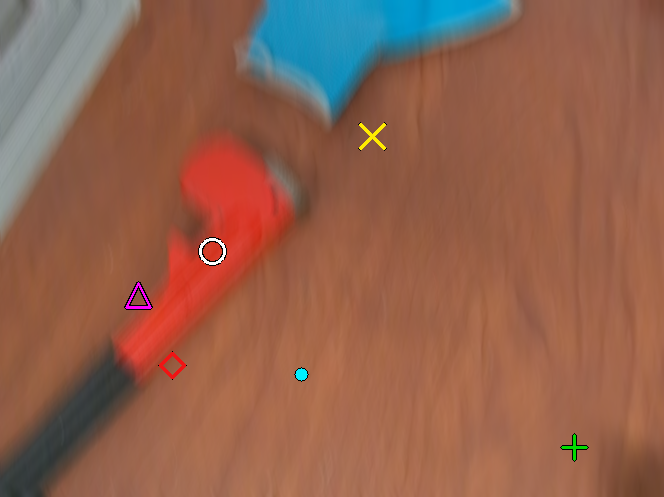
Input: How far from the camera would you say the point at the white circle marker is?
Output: roughly 28.8 centimetres
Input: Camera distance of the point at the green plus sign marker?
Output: roughly 26.7 centimetres
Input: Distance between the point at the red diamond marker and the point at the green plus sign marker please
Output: roughly 20.7 centimetres
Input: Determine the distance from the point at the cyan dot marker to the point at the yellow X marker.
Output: roughly 13.0 centimetres
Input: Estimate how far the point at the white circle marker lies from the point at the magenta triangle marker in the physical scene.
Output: roughly 4.7 centimetres
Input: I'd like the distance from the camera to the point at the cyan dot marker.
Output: roughly 28.6 centimetres
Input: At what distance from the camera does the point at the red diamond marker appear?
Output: roughly 29.2 centimetres
